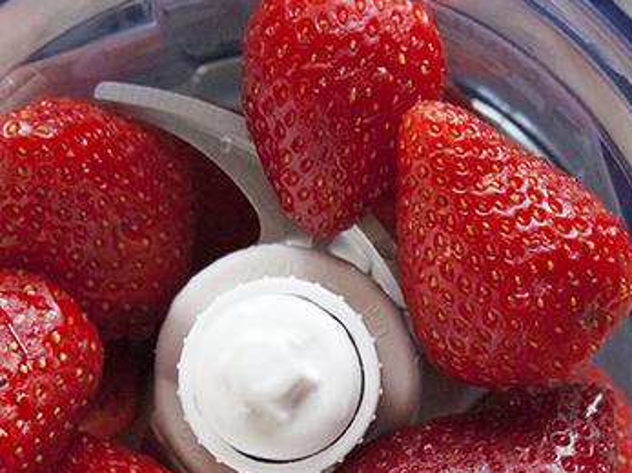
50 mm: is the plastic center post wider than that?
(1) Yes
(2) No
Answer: (2) No
